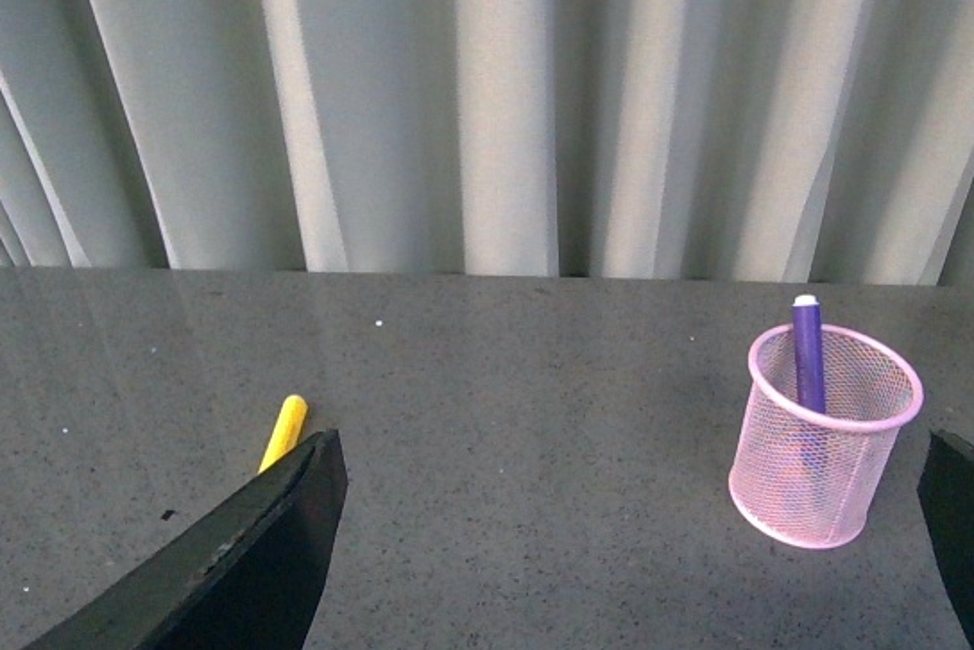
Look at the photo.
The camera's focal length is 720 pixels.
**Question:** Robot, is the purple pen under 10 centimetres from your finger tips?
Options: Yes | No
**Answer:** No

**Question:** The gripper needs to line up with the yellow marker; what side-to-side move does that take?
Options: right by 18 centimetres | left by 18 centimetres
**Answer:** left by 18 centimetres

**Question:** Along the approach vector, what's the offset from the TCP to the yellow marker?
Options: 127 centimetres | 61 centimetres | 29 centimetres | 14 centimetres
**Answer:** 29 centimetres

